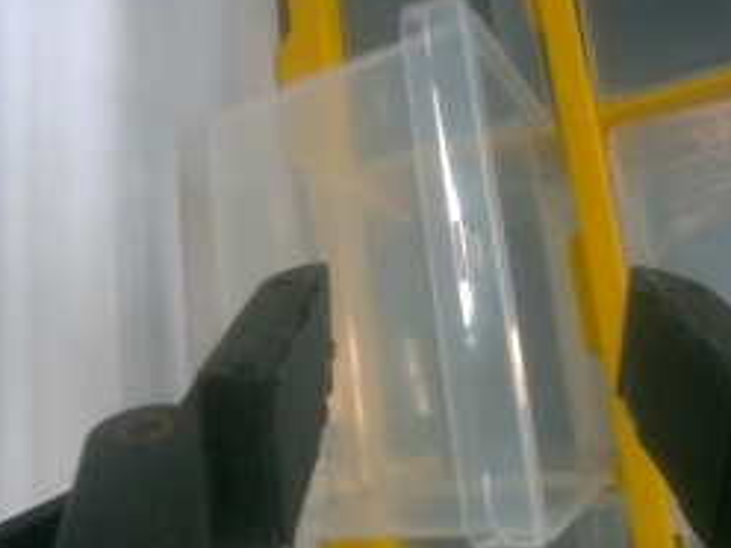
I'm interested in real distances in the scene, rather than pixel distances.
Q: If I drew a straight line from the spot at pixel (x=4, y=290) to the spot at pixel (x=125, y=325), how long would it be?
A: The direct distance between the spot at pixel (x=4, y=290) and the spot at pixel (x=125, y=325) works out to 34 mm.
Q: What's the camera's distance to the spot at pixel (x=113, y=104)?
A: Looking through the camera, the spot at pixel (x=113, y=104) is about 187 mm away.
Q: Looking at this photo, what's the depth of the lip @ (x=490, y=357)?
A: The lip @ (x=490, y=357) is at a depth of 124 mm.
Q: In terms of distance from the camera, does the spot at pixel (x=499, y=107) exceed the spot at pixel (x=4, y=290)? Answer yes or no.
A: yes
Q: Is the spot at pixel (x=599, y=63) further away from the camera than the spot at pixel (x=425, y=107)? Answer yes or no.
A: yes
